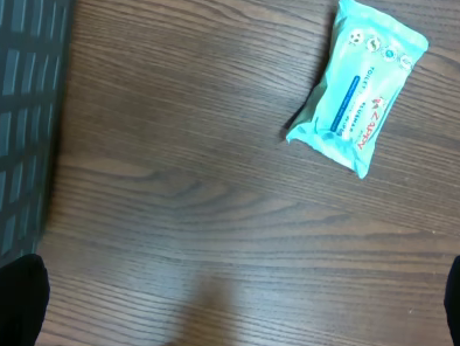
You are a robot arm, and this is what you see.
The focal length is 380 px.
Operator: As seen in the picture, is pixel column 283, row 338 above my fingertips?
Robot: No
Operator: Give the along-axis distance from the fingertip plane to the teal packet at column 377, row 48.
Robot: 23.4 centimeters
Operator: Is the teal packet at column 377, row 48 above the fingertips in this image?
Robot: Yes
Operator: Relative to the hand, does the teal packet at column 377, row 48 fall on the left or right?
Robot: Right
